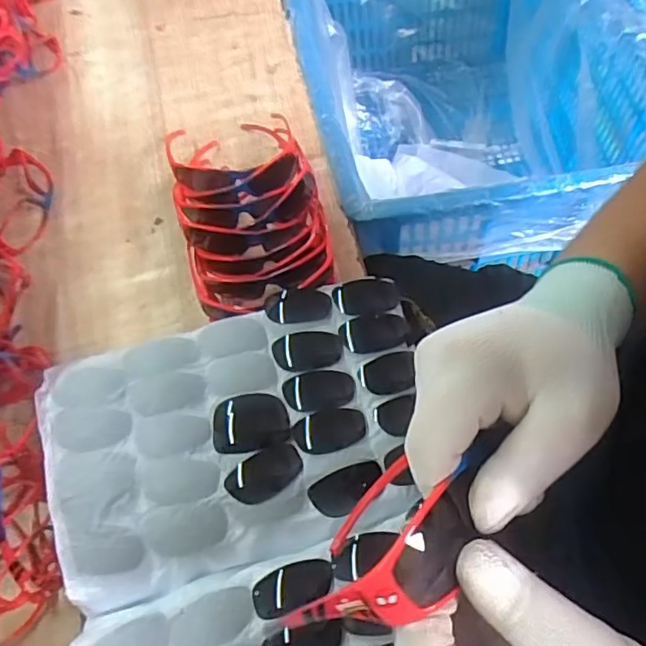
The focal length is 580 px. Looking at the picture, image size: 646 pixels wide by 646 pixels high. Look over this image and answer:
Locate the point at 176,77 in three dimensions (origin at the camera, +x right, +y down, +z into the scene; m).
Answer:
(-0.177, -0.310, 0.777)

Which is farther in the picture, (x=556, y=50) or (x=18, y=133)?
(x=556, y=50)

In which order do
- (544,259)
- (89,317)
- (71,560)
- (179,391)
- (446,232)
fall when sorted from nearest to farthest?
1. (71,560)
2. (179,391)
3. (89,317)
4. (446,232)
5. (544,259)

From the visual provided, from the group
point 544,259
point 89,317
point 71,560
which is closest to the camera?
point 71,560

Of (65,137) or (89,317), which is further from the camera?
(65,137)

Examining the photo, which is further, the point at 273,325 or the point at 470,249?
the point at 470,249

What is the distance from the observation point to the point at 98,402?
1.576 feet

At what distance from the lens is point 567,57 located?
0.87 meters

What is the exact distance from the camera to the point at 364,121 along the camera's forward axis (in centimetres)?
116.8

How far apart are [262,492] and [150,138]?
1.551 ft

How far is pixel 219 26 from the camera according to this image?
82.0 centimetres

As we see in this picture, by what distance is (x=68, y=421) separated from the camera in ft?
1.56

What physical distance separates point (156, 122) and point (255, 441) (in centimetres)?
45.3

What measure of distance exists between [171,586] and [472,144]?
3.303 ft

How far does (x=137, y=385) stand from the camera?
0.48 meters

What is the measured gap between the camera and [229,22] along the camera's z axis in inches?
32.43

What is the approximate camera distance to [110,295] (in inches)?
25.67

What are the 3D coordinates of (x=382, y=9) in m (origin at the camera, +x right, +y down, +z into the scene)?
(0.127, -0.625, 1.155)

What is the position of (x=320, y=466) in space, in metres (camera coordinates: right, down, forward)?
(0.001, 0.107, 0.437)

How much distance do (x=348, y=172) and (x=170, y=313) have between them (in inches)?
9.93

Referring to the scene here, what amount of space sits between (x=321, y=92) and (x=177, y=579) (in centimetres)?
57.8

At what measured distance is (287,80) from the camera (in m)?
0.76

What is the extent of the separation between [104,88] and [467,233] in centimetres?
49.3
